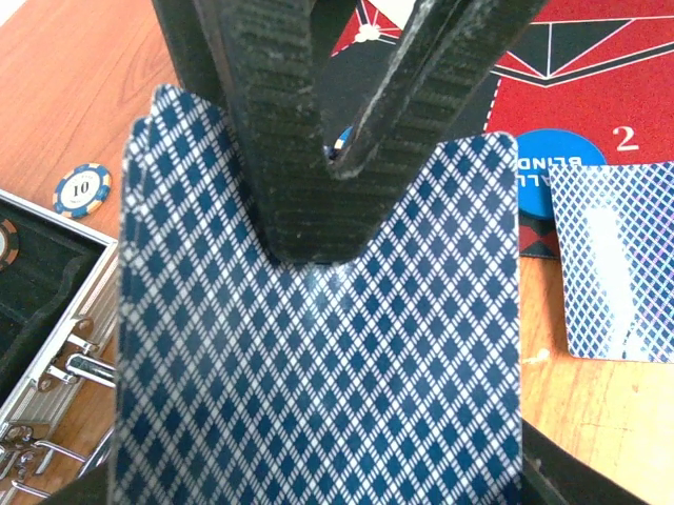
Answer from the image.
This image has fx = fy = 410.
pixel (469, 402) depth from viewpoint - 0.06 m.
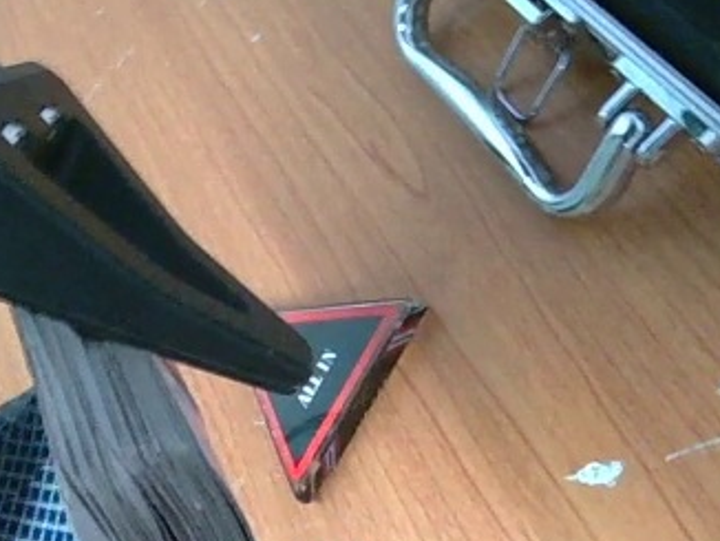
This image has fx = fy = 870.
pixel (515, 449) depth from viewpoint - 0.23 m.
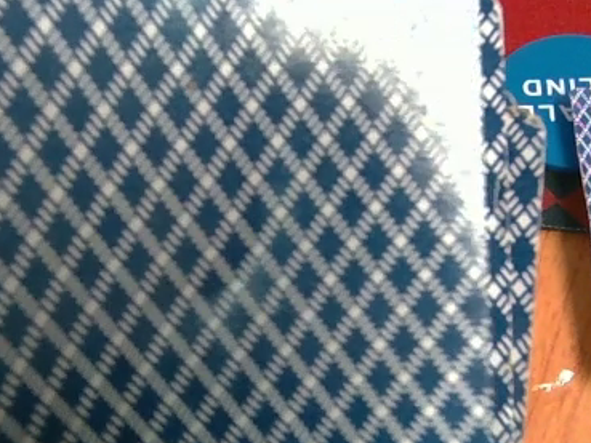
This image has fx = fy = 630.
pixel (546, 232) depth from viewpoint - 0.19 m.
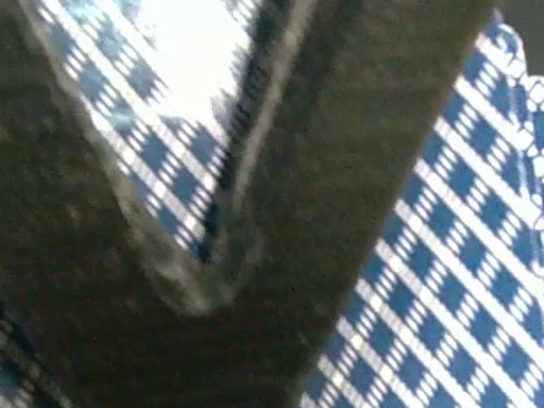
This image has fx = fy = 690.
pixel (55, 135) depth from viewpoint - 0.04 m.
